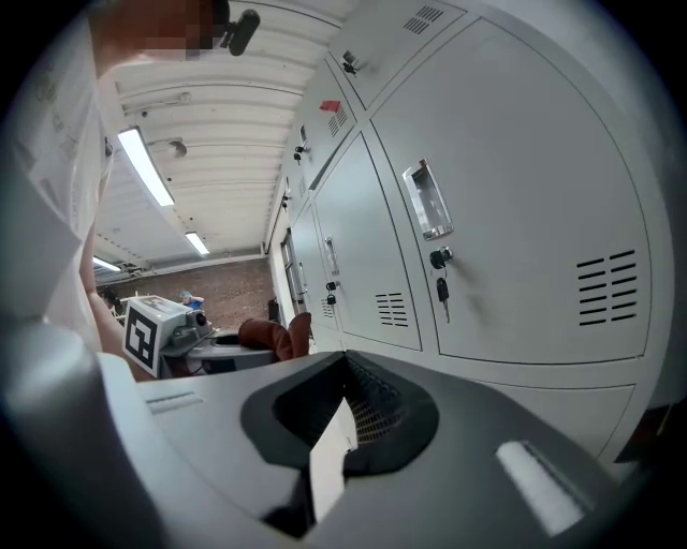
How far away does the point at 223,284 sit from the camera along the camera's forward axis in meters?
4.448

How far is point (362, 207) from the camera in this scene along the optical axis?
30.4cm

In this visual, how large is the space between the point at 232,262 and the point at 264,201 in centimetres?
301.6

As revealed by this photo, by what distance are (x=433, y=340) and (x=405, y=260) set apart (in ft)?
0.425

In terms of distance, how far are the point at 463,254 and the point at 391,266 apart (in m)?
0.119

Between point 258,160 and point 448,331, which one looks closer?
point 448,331

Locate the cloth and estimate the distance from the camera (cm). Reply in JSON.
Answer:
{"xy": [271, 335], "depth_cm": 15.4}

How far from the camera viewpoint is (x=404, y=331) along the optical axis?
26.1 centimetres

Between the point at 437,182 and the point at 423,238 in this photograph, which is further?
the point at 423,238

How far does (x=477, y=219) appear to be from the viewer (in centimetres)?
14.4

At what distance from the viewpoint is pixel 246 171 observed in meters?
1.880

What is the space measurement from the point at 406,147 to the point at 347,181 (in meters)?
0.159

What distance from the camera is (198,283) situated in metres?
4.056

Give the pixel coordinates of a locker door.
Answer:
[525, 248]

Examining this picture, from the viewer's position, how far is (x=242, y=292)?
15.310 ft

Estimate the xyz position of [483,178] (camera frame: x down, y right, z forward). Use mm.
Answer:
(-101, 148, 127)

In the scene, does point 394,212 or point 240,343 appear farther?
point 394,212

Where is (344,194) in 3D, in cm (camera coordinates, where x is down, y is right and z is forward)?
(-17.8, -0.3, 34.6)

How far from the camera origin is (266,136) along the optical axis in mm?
1449
